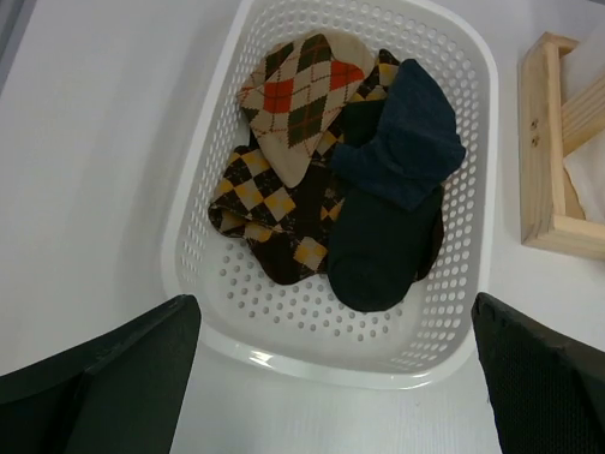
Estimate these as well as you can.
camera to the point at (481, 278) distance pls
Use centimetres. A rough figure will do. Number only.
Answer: 35
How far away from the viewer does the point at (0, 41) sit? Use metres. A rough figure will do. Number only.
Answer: 0.46
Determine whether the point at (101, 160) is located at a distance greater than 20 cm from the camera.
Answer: yes
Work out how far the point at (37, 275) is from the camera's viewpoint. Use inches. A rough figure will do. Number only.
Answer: 15
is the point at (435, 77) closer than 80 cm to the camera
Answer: yes
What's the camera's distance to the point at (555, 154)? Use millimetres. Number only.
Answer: 448
